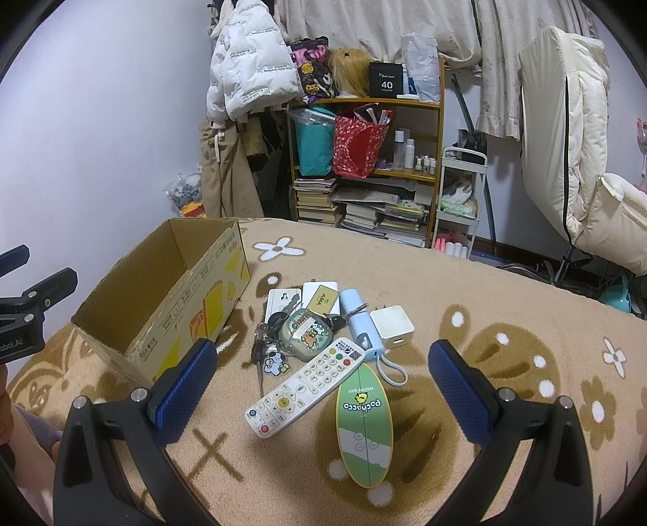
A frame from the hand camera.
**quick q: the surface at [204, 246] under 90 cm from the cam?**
yes

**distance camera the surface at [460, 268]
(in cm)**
41.2 cm

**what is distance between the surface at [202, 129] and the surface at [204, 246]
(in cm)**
98.0 cm

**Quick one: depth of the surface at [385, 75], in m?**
0.749 m

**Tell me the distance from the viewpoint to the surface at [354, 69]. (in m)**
0.802 m

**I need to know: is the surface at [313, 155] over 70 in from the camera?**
no

